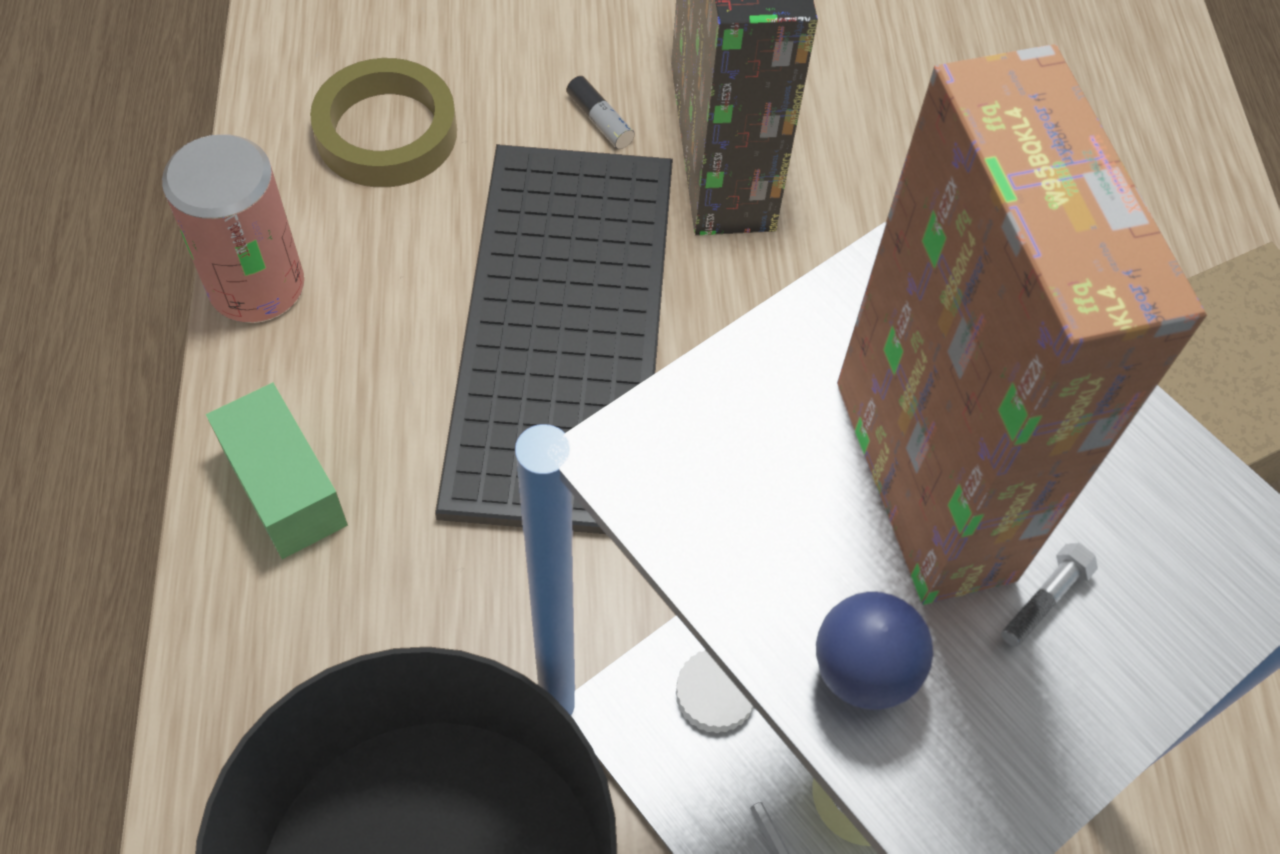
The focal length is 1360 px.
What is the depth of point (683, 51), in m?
0.97
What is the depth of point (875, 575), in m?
0.50
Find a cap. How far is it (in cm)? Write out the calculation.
Pixel: (709, 696)
Edge pixels: (681, 668), (732, 728)
Size in pixels = √((732 − 681)² + (728 − 668)²) = 79 px
Physical size ≈ 4.5 cm
Depth = focal length × physical size / size in pixels = 1360 × 4.5 / 79 = 77.5 cm
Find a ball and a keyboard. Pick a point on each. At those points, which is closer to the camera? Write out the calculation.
Ball: at (874, 650), depth ≈ 44.3 cm
Keyboard: at (553, 314), depth ≈ 91.6 cm
Depths: 44.3 < 91.6
Closer: ball
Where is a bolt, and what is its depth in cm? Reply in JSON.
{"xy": [1051, 590], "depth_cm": 48.6}
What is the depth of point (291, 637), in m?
0.81
